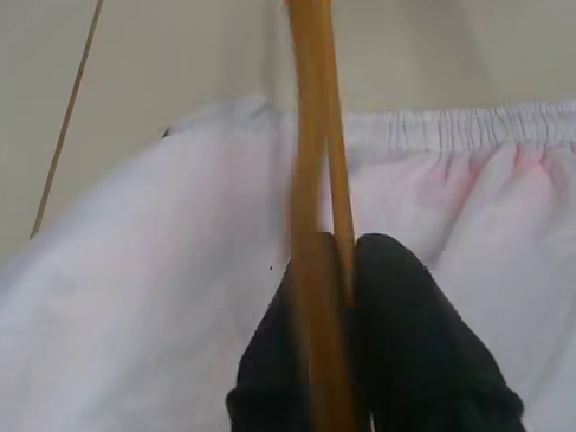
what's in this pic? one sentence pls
Dark gripper fingers over a white garment with a gathered elastic edge, lying on a pale surface, with orange-brown bands running down the middle of the view.

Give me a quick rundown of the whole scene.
A white cloth garment with a gathered elastic edge and some pinkish patches is spread on a pale beige surface with a thin brown line at the left. Two dark gripper fingers reach in from the bottom. Orange-brown strips, one of them blurry, run down the middle in front of the cloth.

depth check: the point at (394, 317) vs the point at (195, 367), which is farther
The point at (195, 367) is further.

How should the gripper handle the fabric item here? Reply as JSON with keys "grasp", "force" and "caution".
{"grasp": "pinch a fold of the cloth between the fingertips", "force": "light but firm enough that it doesn't slip", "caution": "the cloth is soft and loose, so lift slowly and avoid snagging it"}

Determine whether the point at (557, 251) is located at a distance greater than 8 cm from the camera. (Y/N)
Y

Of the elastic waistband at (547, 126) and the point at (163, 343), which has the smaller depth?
It looks like the point at (163, 343) is nearer.

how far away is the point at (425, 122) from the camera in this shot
Roughly 23 cm.

